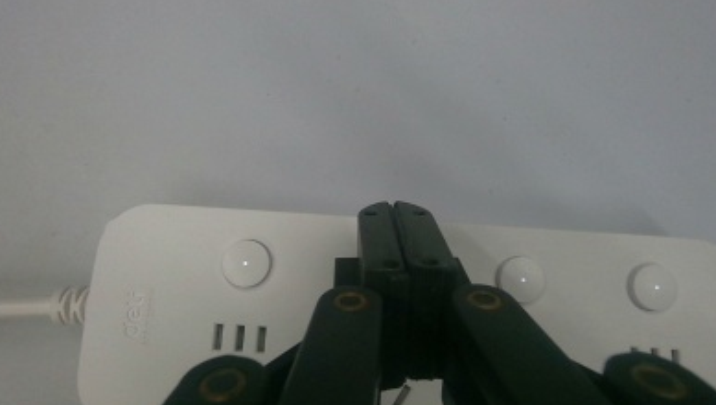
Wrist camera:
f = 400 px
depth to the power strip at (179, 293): 11.7 centimetres.
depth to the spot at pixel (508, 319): 6.5 centimetres.
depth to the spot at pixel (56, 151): 15.4 centimetres.
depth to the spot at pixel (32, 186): 15.1 centimetres.
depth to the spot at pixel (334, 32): 16.9 centimetres.
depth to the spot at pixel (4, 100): 15.6 centimetres.
